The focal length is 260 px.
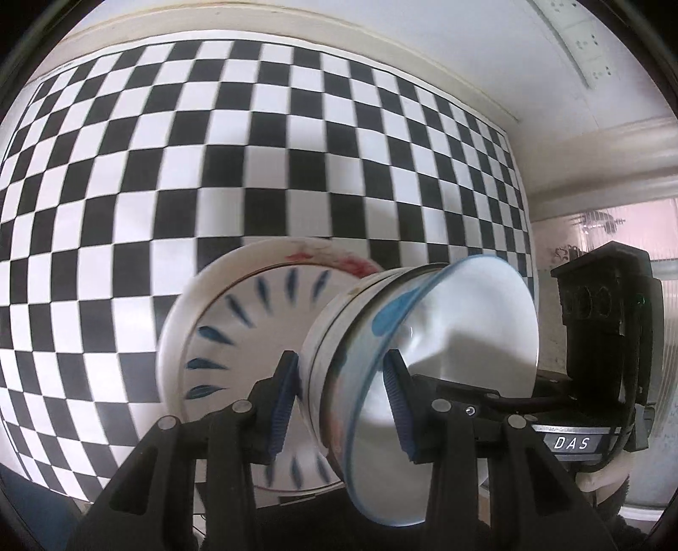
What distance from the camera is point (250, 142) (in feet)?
0.651

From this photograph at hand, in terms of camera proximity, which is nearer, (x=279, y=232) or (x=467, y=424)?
(x=467, y=424)

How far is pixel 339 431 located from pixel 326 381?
2.0 centimetres

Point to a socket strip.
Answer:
[593, 55]

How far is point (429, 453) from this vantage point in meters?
0.062

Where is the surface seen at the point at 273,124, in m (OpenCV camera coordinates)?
(-0.066, -0.155, 0.207)

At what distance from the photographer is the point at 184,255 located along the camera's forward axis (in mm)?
176

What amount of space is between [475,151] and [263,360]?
0.422m

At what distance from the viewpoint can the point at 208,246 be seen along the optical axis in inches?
7.28

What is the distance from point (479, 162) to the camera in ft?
1.137

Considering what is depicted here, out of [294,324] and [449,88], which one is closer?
[294,324]

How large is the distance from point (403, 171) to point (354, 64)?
0.171 m

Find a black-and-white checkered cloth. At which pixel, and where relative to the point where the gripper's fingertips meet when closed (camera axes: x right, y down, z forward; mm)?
[212, 148], offset (-113, -156, 53)

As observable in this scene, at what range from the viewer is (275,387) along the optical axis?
0.087 m

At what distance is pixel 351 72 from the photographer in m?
0.246

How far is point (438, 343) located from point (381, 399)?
48 mm

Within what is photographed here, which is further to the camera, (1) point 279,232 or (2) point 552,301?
(2) point 552,301

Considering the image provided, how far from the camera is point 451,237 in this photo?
0.993 feet

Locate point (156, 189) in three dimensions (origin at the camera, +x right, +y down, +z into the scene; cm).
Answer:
(-15.3, -8.1, 16.4)
